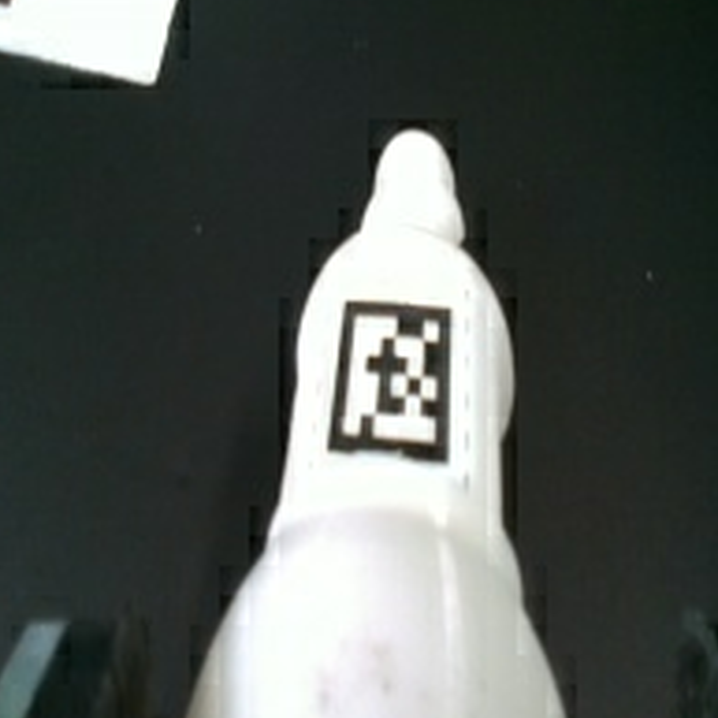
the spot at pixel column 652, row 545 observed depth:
13.9 cm
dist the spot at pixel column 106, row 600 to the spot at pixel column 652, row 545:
12.5 cm
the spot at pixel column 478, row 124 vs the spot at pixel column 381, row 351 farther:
the spot at pixel column 478, row 124
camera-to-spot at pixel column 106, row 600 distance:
12.9 cm
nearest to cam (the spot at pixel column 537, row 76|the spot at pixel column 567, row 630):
the spot at pixel column 567, row 630
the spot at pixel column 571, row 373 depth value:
15.4 cm
